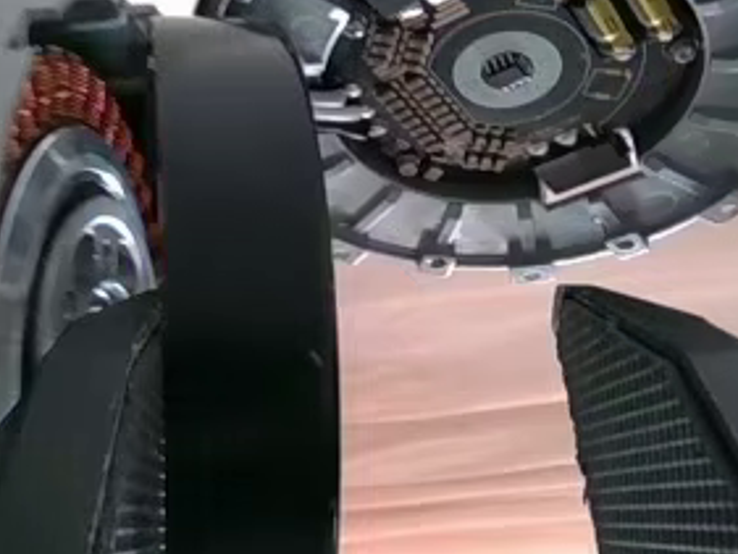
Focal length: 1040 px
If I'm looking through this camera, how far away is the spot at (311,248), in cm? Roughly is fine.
~11 cm
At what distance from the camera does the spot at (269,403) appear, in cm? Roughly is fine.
~10 cm
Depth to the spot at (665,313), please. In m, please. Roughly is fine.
~0.09 m
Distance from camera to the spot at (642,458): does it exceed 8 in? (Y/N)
N
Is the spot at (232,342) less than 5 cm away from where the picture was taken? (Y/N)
N
